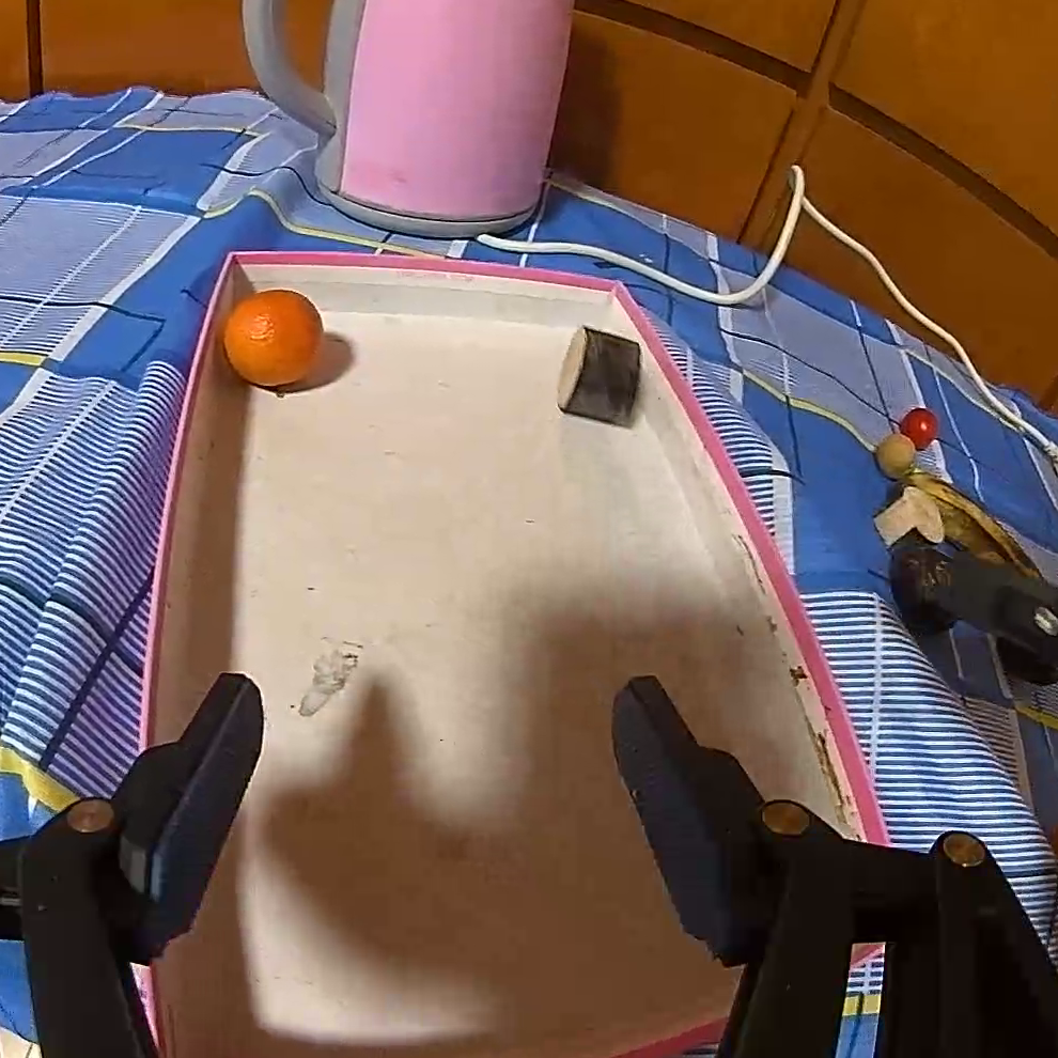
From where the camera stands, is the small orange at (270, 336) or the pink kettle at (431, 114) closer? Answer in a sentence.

From the camera's viewpoint, the closer of the small orange at (270, 336) and the pink kettle at (431, 114) is the small orange.

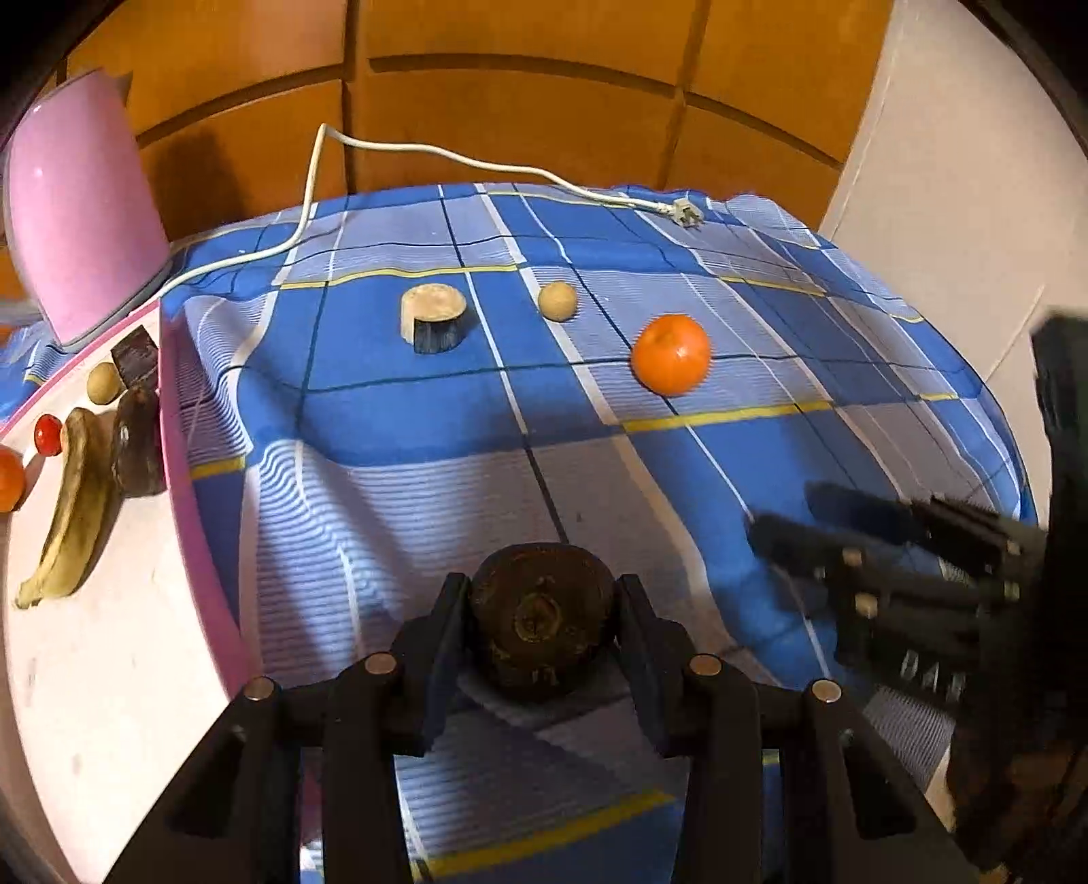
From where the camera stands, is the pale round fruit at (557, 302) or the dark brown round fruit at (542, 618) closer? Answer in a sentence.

From the camera's viewpoint, the closer of the pale round fruit at (557, 302) and the dark brown round fruit at (542, 618) is the dark brown round fruit.

